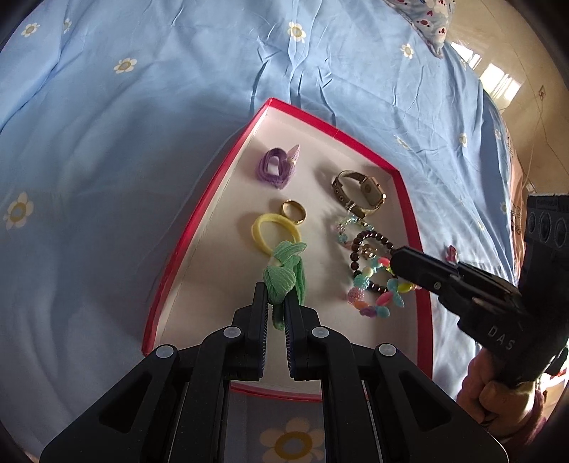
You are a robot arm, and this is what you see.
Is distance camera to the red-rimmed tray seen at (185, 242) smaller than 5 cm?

No.

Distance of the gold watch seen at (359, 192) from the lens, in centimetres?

Maybe 24.2 cm.

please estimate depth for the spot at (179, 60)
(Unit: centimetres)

That's 27.0 cm.

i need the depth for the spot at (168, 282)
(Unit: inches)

It's roughly 3.9 in from the lens.

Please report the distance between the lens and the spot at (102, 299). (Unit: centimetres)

10.7 cm from the camera.

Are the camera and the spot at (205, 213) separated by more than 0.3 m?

No.

